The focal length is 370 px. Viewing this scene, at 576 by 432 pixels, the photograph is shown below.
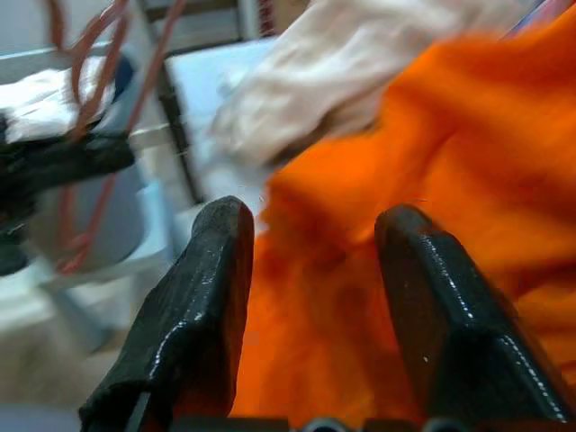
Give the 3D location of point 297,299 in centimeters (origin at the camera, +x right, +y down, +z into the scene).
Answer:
(0.3, 3.0, 12.6)

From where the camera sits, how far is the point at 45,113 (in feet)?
2.027

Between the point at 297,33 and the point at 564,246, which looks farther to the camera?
the point at 297,33

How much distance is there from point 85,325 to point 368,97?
94.1 cm

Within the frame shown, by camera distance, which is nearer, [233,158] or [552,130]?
[552,130]

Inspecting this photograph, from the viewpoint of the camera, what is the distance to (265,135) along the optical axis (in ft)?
0.807

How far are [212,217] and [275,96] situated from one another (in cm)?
17.5

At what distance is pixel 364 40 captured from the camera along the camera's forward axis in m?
0.214

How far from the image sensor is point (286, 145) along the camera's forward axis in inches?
9.87

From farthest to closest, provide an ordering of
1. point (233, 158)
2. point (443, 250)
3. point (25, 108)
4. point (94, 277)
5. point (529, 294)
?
point (94, 277)
point (25, 108)
point (233, 158)
point (529, 294)
point (443, 250)

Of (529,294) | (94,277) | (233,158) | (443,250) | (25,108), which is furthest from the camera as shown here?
(94,277)

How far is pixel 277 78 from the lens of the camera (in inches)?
9.57

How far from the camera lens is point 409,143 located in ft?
0.370

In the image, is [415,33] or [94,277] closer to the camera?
[415,33]

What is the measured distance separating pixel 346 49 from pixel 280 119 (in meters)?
0.059

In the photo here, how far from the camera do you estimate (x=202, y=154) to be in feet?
0.925

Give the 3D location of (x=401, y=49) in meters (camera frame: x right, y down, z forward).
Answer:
(0.067, -0.095, 0.212)

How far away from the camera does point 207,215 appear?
0.087m

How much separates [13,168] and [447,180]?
0.788 ft

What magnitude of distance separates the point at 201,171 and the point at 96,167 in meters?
0.070

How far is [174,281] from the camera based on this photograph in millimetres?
65

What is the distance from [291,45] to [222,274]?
22.7 centimetres

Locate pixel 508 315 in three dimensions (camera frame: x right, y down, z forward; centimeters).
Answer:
(3.7, 1.7, 6.0)
